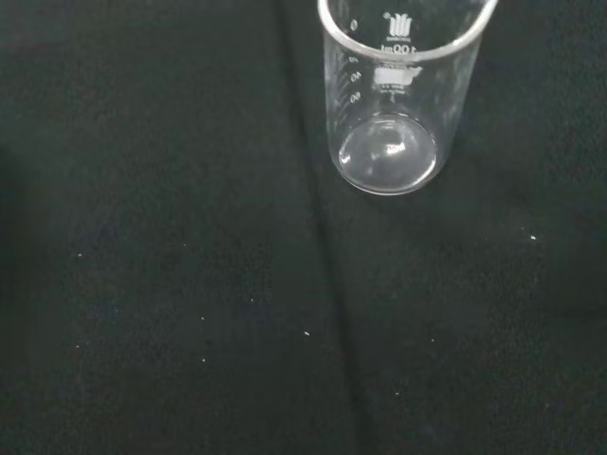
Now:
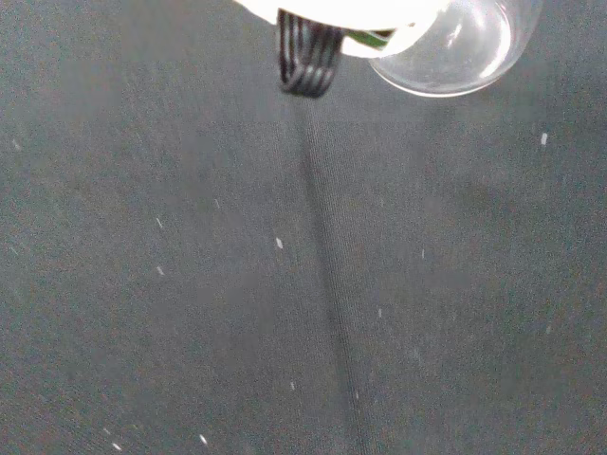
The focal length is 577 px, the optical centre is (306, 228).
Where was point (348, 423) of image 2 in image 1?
out of view
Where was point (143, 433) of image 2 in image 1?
out of view
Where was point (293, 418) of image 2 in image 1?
out of view
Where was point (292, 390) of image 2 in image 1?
out of view
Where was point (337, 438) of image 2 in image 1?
out of view
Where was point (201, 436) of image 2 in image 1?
out of view
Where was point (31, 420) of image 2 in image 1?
out of view
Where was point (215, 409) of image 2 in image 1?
out of view
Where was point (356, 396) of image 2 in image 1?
out of view
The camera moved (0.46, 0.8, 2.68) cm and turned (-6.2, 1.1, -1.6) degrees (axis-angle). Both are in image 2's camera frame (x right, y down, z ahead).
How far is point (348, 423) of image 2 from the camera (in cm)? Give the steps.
In image 1: out of view, so can't triangulate
Depth ≈ 17.1 cm
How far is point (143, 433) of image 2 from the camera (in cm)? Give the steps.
In image 1: out of view, so can't triangulate
Depth ≈ 17.1 cm
